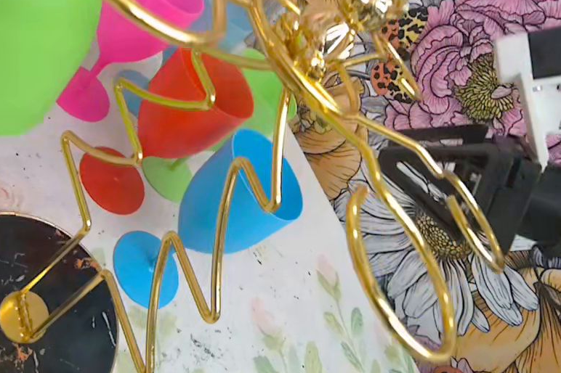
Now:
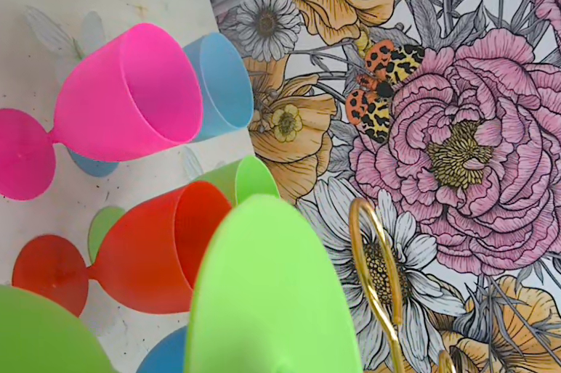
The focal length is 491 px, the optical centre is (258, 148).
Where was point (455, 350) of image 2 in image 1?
[541, 287]
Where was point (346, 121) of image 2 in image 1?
[375, 94]
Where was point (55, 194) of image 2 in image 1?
[111, 123]
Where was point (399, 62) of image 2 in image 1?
[407, 27]
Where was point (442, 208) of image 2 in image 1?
hidden
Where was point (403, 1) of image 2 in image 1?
out of view
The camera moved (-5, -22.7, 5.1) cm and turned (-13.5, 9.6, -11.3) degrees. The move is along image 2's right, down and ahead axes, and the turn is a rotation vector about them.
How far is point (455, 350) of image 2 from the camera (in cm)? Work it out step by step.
Same point in image 1: (541, 287)
Lens distortion: small, but non-square pixels can throw off triangulation
Depth ≈ 79.2 cm
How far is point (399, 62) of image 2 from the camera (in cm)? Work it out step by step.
Same point in image 1: (407, 27)
Lens distortion: small, but non-square pixels can throw off triangulation
Depth ≈ 77.7 cm
